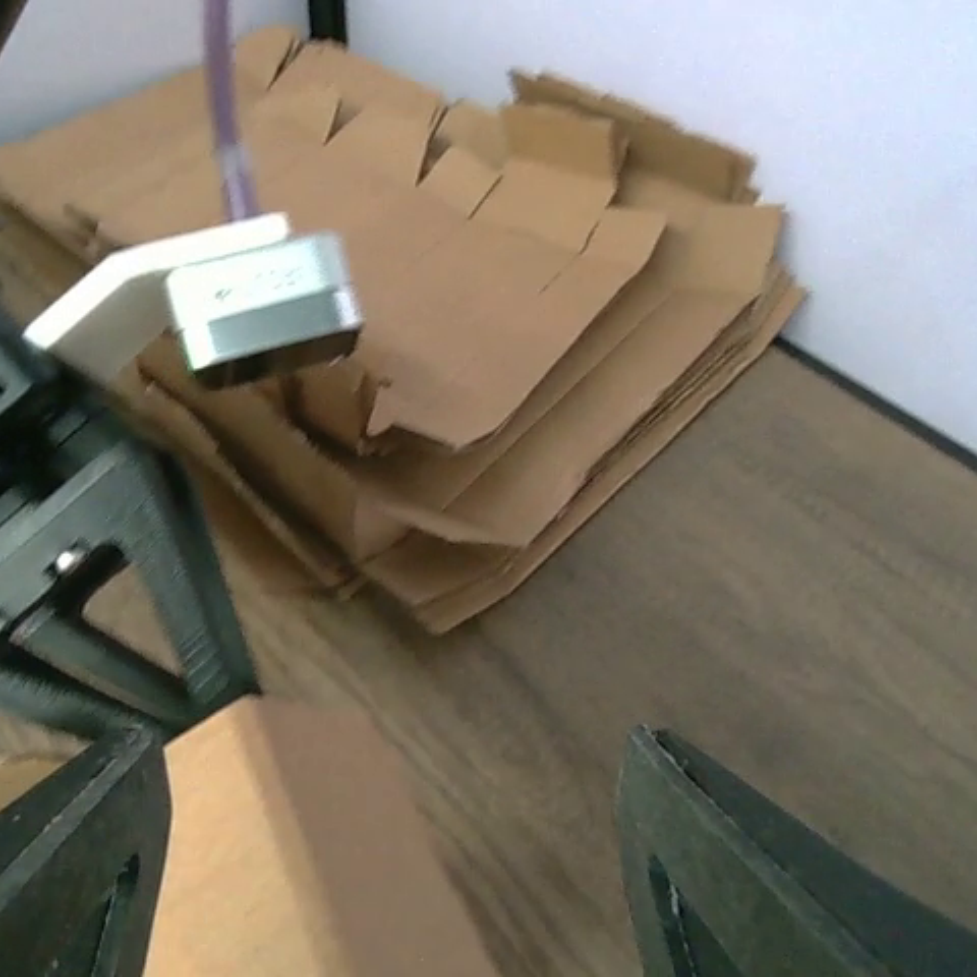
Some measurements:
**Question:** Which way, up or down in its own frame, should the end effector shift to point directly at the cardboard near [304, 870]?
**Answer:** Down

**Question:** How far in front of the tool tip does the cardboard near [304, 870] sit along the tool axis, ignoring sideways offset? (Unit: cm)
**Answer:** 2.2 cm

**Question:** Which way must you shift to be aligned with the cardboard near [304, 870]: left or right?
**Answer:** Left

